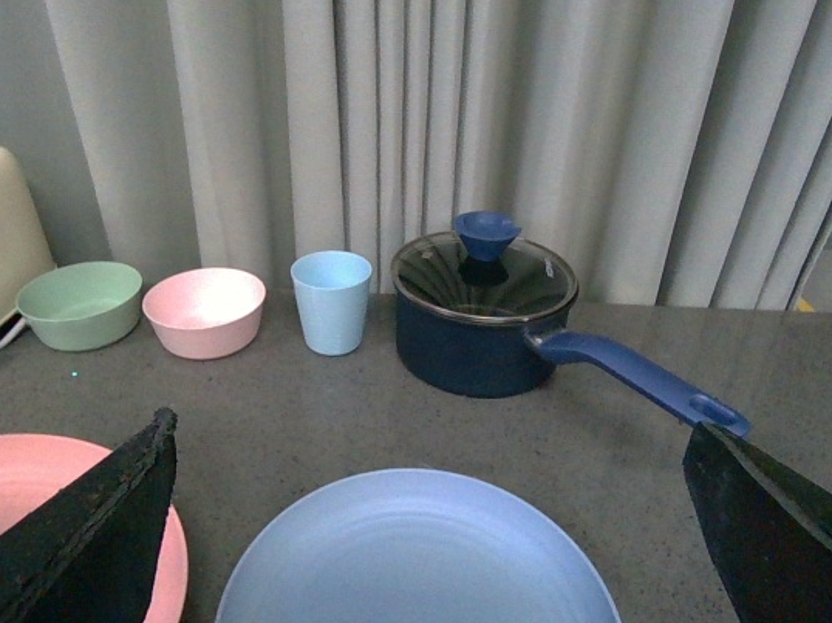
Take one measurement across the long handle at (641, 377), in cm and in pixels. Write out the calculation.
Physical size ≈ 17.1 cm
Edge pixels: (540, 332), (750, 427)
Apparent size = √((750 − 540)² + (427 − 332)²) = 230 px
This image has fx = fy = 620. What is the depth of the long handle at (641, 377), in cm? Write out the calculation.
Depth = focal length × physical size / apparent size = 620 × 17.1 / 230 = 46.1 cm
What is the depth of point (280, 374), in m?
0.568
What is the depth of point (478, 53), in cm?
55.7
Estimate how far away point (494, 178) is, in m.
0.646
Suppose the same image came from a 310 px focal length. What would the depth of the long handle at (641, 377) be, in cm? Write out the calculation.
Depth = focal length × physical size / apparent size = 310 × 17.1 / 230 = 23.0 cm
